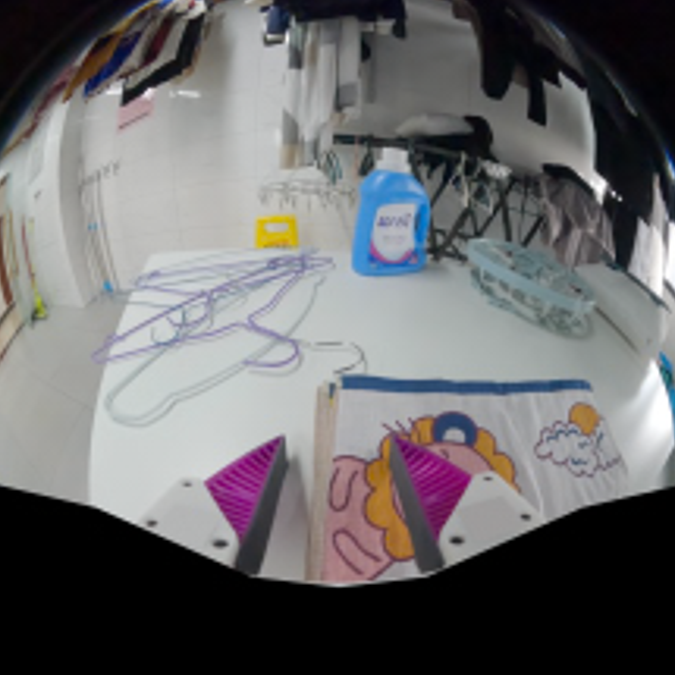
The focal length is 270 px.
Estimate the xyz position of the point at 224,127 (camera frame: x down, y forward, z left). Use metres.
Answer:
(-1.213, 1.119, 0.655)

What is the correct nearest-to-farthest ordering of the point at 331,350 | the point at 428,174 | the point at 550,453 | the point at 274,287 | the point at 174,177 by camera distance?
1. the point at 550,453
2. the point at 331,350
3. the point at 274,287
4. the point at 428,174
5. the point at 174,177

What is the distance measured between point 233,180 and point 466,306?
1.52 m

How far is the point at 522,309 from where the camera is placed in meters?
0.41

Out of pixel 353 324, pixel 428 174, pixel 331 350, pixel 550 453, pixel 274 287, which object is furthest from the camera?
pixel 428 174

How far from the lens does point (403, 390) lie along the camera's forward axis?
0.832 feet

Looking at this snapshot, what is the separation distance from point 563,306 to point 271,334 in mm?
452

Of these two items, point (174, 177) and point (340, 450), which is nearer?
point (340, 450)

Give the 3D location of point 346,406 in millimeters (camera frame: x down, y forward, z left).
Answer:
(61, 238, -8)

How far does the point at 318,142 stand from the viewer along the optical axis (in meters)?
0.73

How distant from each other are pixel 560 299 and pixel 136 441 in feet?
1.92

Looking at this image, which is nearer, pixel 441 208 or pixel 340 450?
pixel 340 450

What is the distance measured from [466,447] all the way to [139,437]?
0.936 feet

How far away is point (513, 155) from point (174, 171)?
2131mm

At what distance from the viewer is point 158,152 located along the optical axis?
3.768ft

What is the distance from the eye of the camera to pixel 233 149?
121.8 centimetres

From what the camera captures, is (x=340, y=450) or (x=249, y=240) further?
(x=249, y=240)

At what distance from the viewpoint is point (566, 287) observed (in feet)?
1.40

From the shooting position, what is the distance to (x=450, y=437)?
207 millimetres

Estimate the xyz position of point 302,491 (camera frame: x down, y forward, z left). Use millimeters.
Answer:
(108, 171, 25)

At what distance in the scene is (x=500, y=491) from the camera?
0.267 ft

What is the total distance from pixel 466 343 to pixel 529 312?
0.20 m

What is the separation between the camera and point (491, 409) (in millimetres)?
230
